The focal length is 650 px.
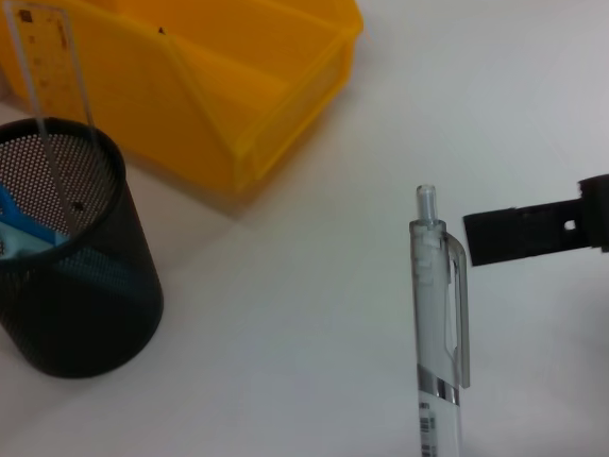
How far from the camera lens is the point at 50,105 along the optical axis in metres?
0.298

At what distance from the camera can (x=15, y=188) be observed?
303 mm

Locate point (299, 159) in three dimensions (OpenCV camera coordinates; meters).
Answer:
(-0.003, -0.044, 0.416)

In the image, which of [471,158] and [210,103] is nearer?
[210,103]

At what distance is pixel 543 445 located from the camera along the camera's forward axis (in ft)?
0.997

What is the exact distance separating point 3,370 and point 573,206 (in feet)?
0.904

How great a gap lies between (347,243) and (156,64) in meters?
0.144

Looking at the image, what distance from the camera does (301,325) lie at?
34.2 centimetres

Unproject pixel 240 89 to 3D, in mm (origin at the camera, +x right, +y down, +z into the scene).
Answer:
(-45, -98, 456)

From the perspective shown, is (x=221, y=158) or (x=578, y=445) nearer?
(x=578, y=445)

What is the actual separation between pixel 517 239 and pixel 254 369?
15.2 cm

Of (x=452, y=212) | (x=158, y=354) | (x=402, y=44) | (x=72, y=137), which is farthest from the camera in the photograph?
(x=402, y=44)

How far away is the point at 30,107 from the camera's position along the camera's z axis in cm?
44.6

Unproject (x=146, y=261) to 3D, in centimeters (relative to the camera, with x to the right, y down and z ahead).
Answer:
(-7.7, 1.6, 31.3)

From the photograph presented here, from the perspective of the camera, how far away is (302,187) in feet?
1.318

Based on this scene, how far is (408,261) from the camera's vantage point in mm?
367

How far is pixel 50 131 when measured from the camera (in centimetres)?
29.4

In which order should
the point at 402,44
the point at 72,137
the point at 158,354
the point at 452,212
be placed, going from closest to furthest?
the point at 72,137
the point at 158,354
the point at 452,212
the point at 402,44

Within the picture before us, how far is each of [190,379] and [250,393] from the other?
3.1 centimetres

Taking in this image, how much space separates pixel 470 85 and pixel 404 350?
0.216 meters

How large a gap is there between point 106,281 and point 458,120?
0.863ft

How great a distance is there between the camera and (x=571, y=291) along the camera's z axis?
1.165 feet
